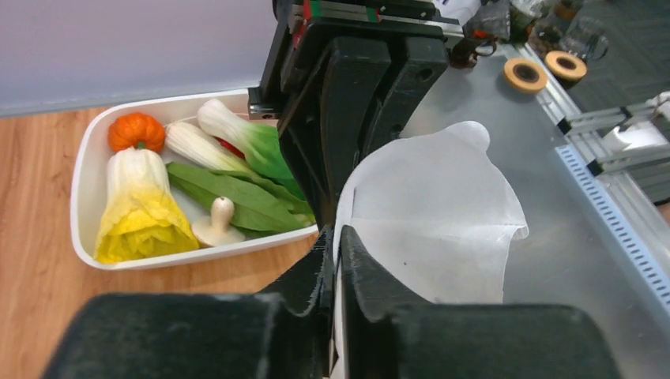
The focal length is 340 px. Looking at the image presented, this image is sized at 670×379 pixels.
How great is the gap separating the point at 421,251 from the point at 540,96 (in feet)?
2.569

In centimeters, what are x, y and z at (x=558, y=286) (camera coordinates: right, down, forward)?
(35.8, 15.4, 55.6)

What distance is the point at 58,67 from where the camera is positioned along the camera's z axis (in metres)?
0.612

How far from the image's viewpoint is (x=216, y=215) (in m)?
0.474

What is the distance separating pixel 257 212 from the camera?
486 mm

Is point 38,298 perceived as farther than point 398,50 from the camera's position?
Yes

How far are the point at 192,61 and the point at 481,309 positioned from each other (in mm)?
774

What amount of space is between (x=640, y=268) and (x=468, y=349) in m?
0.765

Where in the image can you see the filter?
(433, 213)

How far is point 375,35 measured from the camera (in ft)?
0.431

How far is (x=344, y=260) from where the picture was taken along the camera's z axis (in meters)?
0.103

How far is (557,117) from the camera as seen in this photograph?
29.52 inches

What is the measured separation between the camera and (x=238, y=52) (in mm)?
699

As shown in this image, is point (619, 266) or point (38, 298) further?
point (619, 266)

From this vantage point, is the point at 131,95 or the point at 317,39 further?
the point at 131,95

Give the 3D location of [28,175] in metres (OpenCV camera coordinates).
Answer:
(-0.502, -0.028, 0.542)

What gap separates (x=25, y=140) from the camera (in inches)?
22.52

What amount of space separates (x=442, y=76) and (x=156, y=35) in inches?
23.07
